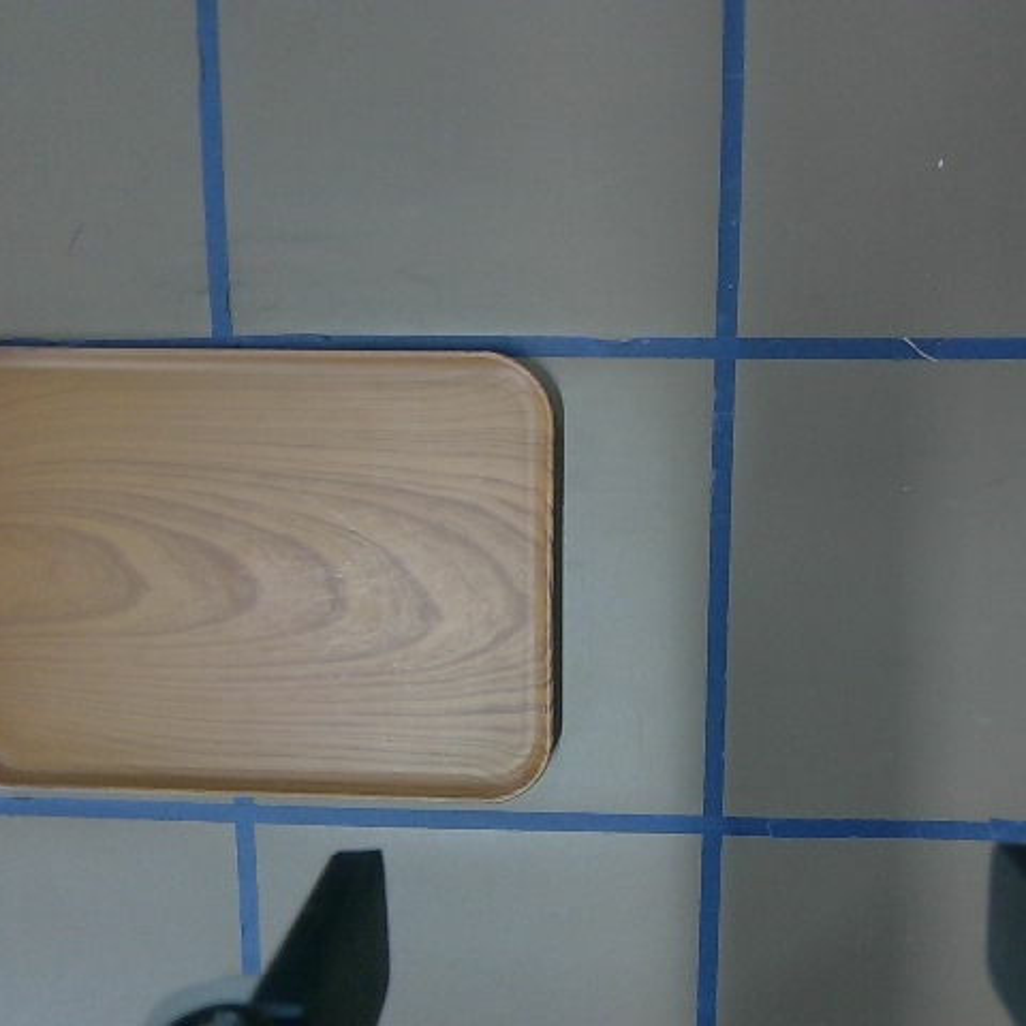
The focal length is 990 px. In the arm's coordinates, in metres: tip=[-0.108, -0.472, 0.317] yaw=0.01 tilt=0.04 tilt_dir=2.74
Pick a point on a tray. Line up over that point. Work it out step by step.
Tray: at (236, 571)
Where the gripper would land: (659, 568)
Error right in the picture ≈ -0.211 m
Error up in the picture ≈ 0.003 m
Picture right, in the arm's axes = (cos(yaw), sin(yaw)) = (cos(0.01), sin(0.01)) = (1.000, 0.010)
Picture up, in the arm's axes = (-sin(yaw), cos(yaw)) = (-0.010, 1.000)
Move = error right * picture right + error up * picture up = -0.211 * (1.000, 0.010) + 0.003 * (-0.010, 1.000) = (-0.211, 0.001) m
New position = tip + move = (-0.108, -0.472) + (-0.211, 0.001) = (-0.319, -0.471) m
Length of the move = sqrt((-0.211)^2 + 0.001^2) = 0.211 m
Lined up to begin with (within 0.02 m)? 0.211 >= 0.02, so no
